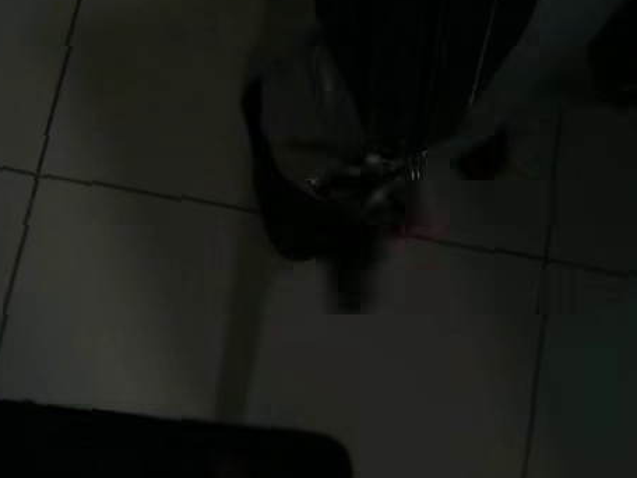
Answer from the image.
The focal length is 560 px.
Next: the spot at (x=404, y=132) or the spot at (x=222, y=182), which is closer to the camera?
It's the spot at (x=404, y=132).
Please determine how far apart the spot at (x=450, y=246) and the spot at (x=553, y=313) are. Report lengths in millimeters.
About 158 mm apart.
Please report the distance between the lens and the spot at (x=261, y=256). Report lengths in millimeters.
It's about 607 mm away.
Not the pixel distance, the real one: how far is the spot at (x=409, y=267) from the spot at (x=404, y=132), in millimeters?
It comes to 545 mm.
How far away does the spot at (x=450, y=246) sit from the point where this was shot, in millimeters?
Roughly 629 mm.
